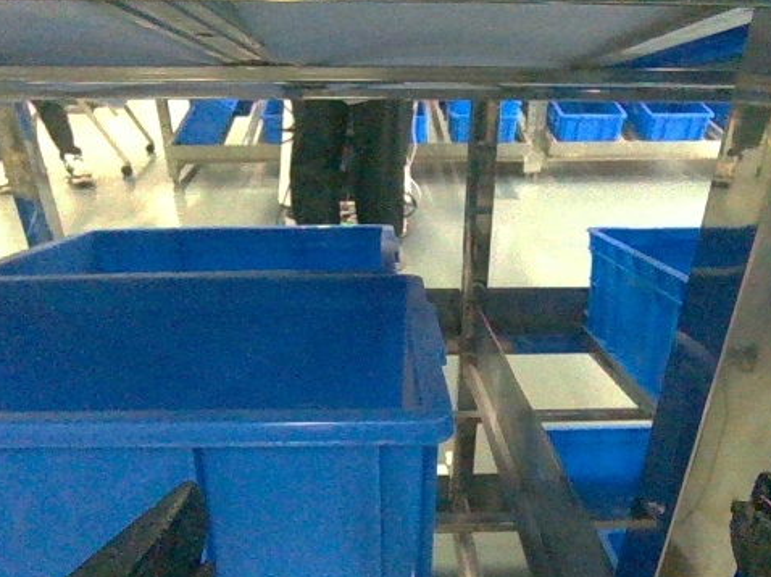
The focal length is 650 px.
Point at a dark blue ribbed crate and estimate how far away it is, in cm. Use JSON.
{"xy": [354, 247], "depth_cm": 98.3}
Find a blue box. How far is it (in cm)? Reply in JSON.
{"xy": [63, 448], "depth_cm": 35.5}
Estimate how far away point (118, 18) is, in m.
0.237
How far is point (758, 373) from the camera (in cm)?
23.7
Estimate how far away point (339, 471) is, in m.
0.360
